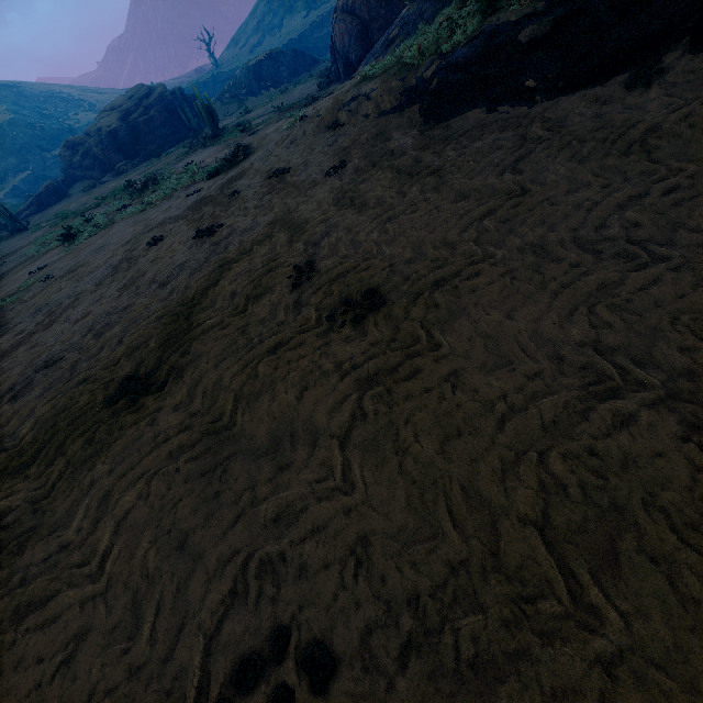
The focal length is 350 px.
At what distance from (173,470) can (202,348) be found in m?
1.76

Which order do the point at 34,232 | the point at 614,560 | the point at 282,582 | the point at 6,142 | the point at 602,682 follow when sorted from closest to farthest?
1. the point at 602,682
2. the point at 614,560
3. the point at 282,582
4. the point at 34,232
5. the point at 6,142

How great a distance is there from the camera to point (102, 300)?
23.5 feet

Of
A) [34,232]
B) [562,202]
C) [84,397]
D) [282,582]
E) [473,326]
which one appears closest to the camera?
[282,582]

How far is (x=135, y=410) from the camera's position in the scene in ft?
13.1

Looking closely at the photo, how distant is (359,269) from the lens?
448 centimetres

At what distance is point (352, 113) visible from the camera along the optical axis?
9.65 meters

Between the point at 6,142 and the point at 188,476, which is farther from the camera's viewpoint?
the point at 6,142

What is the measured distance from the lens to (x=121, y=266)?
858 cm

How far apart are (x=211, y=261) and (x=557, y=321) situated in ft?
19.2

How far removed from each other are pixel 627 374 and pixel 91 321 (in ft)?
26.0

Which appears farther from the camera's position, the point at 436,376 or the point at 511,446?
the point at 436,376

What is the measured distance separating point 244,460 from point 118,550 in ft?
3.67

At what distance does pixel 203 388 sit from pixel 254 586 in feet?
7.27

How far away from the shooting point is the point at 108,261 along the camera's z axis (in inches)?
370

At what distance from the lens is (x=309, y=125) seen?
10.9 m

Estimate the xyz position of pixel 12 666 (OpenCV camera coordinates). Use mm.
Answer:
(-2190, 2034, 2271)

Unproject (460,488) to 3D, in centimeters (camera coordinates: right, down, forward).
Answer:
(68, 84, 217)

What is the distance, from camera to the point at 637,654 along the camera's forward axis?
4.77ft

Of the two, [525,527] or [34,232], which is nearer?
[525,527]

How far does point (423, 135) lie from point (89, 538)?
8.27 m

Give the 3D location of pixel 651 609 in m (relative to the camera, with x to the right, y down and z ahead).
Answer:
(1.31, 1.12, 1.53)

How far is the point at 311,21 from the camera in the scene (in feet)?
188
